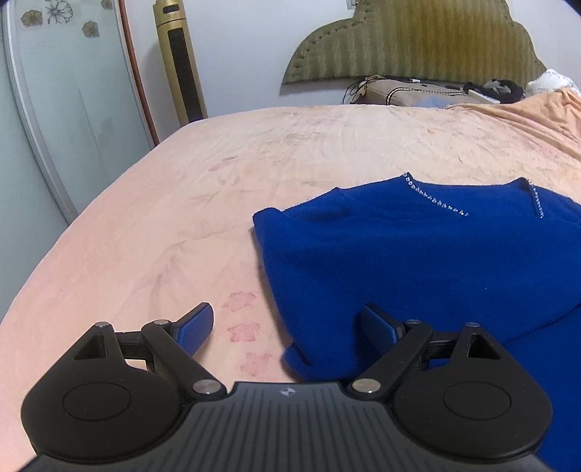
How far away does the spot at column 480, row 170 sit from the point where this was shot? Approximately 28.4 cm
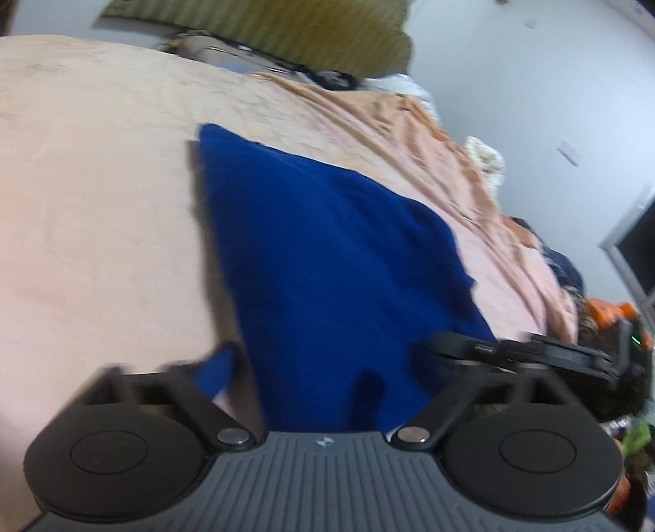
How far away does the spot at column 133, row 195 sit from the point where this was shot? Approximately 17.2 cm
